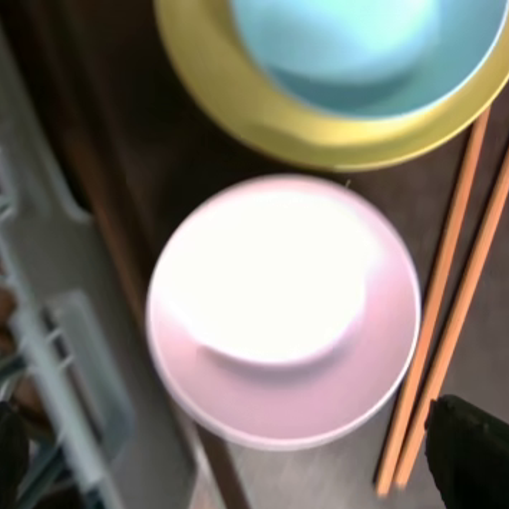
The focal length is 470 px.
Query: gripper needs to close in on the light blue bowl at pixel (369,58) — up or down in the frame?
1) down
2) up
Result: 2
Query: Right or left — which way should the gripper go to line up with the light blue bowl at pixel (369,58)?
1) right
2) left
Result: 1
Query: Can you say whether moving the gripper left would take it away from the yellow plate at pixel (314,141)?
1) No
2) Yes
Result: 2
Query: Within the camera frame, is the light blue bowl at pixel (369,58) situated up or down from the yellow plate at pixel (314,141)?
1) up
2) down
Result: 1
